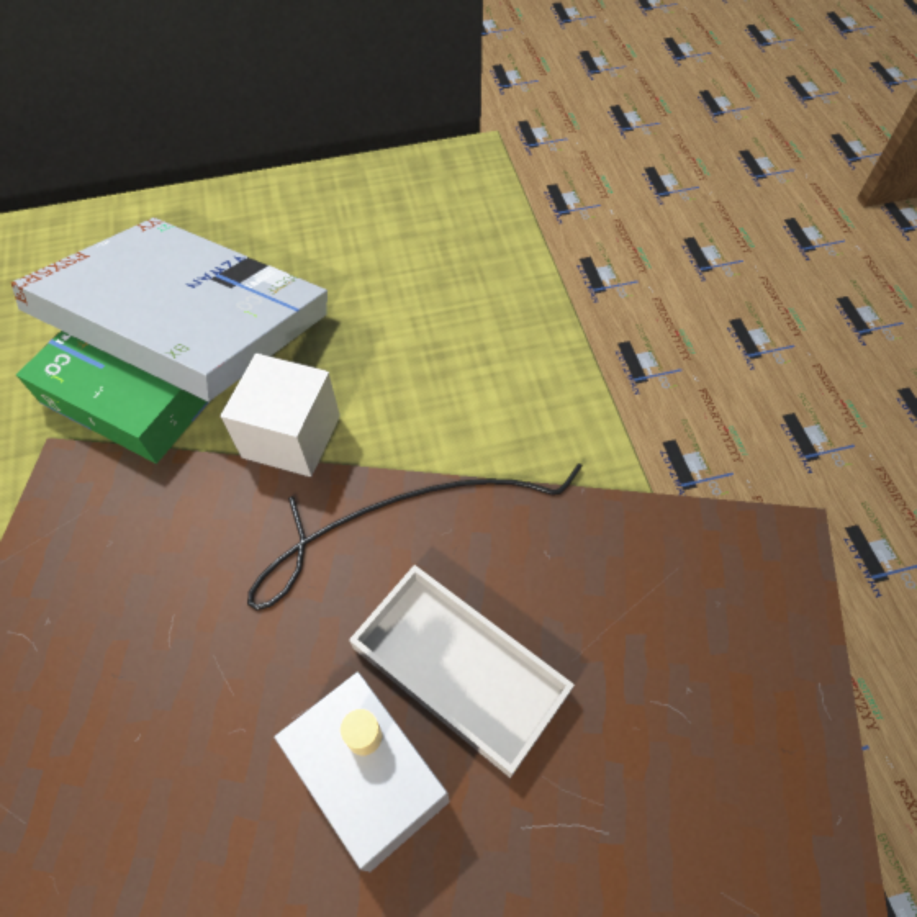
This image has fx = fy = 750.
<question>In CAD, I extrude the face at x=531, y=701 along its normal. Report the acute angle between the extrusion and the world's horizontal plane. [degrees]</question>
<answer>90°</answer>
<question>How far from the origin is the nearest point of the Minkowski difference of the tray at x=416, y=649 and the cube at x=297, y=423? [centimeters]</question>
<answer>8 centimetres</answer>
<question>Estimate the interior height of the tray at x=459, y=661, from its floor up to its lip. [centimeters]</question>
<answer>1 centimetre</answer>
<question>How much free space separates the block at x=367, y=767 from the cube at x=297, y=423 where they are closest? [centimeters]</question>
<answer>12 centimetres</answer>
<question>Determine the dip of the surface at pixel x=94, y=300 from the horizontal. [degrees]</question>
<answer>19°</answer>
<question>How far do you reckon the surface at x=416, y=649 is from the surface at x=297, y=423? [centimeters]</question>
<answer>13 centimetres</answer>
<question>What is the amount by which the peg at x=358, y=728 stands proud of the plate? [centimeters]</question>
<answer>2 centimetres</answer>
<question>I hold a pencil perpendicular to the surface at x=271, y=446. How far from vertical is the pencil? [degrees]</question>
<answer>90°</answer>
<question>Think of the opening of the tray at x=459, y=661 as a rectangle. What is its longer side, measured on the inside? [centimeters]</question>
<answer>9 centimetres</answer>
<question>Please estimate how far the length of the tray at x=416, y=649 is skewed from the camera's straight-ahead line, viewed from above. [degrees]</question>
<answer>51°</answer>
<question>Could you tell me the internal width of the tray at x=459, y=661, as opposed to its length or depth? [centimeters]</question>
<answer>4 centimetres</answer>
